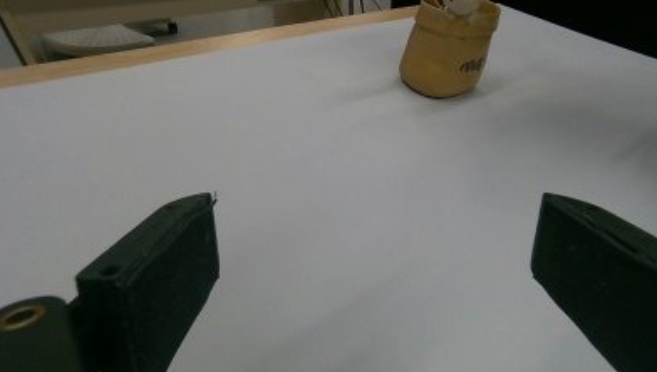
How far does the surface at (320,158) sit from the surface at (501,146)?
The vector from the surface at (501,146) to the surface at (320,158) has a length of 0.15 m.
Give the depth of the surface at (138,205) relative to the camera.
From where the picture was taken, the surface at (138,205) is about 0.23 m away.
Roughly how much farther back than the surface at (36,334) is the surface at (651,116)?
Relative to the surface at (36,334), the surface at (651,116) is further back by 0.30 m.
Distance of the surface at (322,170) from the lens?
The photo places the surface at (322,170) at a depth of 0.26 m.
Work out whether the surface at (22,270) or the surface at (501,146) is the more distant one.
Of the surface at (22,270) and the surface at (501,146), the camera is farther from the surface at (501,146).
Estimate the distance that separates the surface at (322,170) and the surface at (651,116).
The direct distance between the surface at (322,170) and the surface at (651,116) works out to 0.34 m.
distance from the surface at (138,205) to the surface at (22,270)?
Straight-line distance, the surface at (138,205) to the surface at (22,270): 0.06 m.
